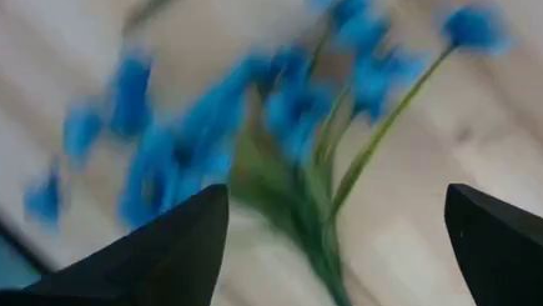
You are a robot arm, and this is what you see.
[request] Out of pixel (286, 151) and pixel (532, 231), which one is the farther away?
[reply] pixel (286, 151)
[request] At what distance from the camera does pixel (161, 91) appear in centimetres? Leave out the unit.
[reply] 23.9
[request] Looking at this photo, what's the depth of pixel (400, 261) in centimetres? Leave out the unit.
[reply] 23.3
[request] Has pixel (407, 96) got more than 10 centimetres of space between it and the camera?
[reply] Yes
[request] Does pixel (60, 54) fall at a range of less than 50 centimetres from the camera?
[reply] Yes
